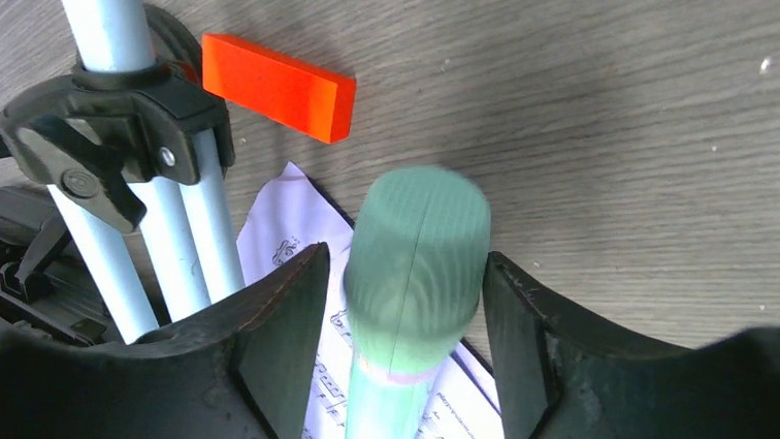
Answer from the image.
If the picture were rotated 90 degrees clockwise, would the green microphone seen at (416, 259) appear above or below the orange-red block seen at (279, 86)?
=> below
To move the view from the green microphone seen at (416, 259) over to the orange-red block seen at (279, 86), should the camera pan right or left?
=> left
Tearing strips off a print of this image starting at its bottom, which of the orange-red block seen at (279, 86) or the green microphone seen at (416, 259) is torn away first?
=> the green microphone
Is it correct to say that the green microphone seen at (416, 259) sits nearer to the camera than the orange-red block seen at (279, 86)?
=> yes
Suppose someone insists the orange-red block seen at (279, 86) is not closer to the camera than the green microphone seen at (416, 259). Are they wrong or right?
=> right
